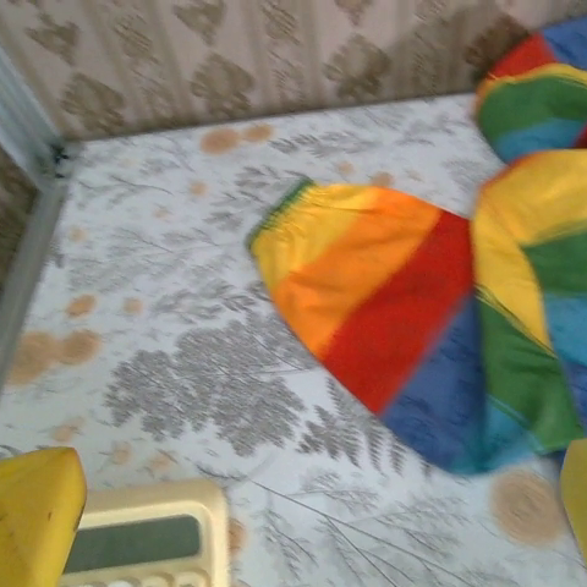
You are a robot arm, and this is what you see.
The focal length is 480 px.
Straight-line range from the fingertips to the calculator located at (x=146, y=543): 0.22 m.
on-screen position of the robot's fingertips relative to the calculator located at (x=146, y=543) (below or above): Above.
